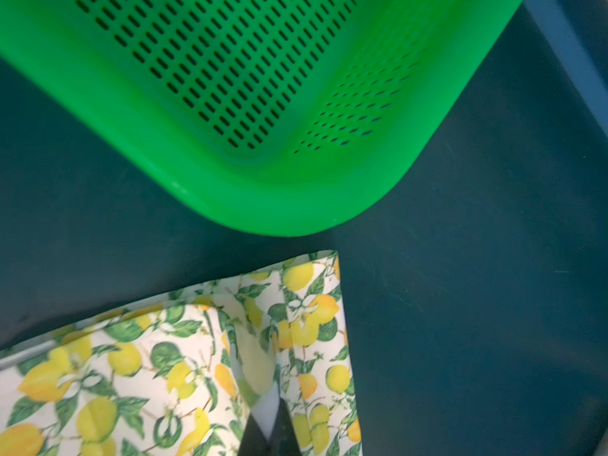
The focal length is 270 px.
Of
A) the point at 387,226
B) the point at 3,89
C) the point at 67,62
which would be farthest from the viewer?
the point at 387,226

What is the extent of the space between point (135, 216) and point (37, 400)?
0.368ft

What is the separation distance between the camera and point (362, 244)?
226 mm

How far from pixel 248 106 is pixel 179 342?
5.74 inches

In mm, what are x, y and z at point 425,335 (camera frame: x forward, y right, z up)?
(256, 106, -90)

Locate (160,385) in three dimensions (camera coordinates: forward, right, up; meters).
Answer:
(0.158, -0.090, -0.093)

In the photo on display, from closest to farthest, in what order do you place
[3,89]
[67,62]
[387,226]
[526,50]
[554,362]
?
[67,62]
[3,89]
[387,226]
[526,50]
[554,362]

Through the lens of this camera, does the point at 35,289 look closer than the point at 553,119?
Yes

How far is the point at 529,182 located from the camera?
284mm

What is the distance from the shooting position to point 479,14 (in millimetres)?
122

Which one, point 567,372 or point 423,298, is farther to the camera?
point 567,372

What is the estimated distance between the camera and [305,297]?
202mm

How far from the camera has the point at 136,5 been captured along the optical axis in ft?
0.475

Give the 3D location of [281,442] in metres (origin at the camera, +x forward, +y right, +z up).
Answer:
(0.072, -0.006, -0.054)

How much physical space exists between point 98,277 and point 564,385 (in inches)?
18.28

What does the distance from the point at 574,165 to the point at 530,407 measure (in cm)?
23.4

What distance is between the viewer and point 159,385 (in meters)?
0.158

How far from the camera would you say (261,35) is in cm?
17.1

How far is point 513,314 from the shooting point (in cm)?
29.3

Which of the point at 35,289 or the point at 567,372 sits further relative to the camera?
the point at 567,372

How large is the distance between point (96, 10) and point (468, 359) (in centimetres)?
37.6

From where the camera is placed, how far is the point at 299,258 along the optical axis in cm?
20.4

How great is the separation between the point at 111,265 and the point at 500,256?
32.7 centimetres
